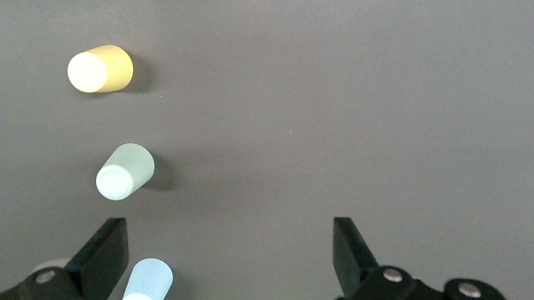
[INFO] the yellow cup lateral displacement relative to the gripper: Left by 190 millimetres
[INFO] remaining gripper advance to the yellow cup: 343 millimetres
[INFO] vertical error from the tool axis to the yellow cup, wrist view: Up by 73 millimetres
